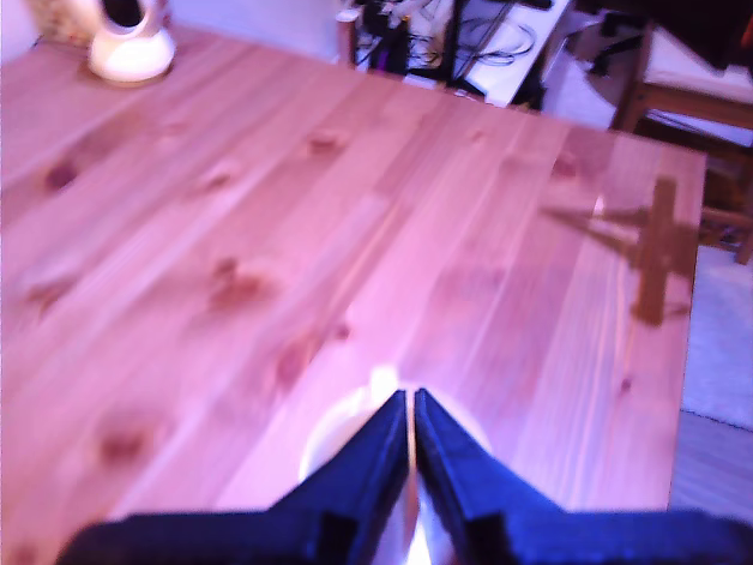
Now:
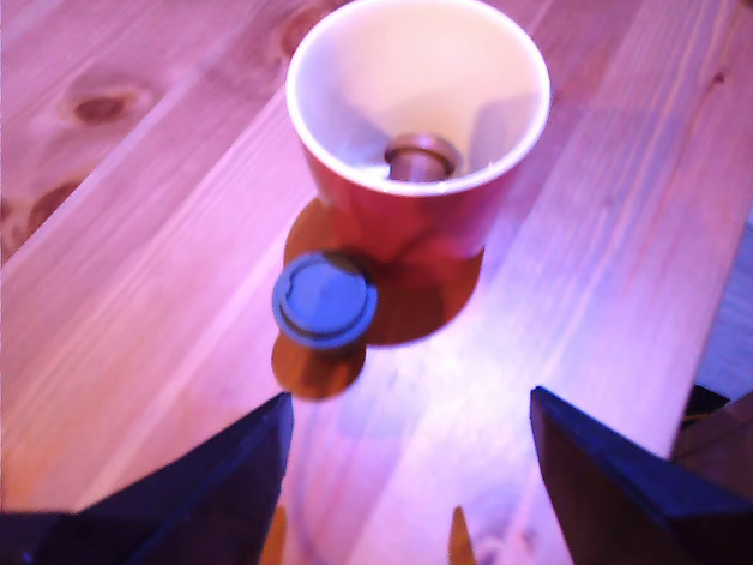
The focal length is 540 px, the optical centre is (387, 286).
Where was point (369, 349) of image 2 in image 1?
out of view
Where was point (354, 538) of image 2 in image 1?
out of view
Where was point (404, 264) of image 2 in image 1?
out of view
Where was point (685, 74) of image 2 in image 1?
[598, 385]
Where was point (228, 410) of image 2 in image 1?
out of view
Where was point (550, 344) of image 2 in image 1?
out of view
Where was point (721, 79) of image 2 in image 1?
[628, 386]
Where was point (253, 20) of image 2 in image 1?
[253, 351]
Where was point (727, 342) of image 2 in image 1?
hidden
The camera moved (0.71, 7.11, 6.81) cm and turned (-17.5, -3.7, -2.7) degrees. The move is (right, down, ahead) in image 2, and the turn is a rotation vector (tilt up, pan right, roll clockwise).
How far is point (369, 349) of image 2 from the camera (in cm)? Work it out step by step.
In image 1: out of view, so can't triangulate
Depth by eye ≈ 21.8 cm
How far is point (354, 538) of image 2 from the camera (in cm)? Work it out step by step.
In image 1: out of view, so can't triangulate
Depth by eye ≈ 18.9 cm
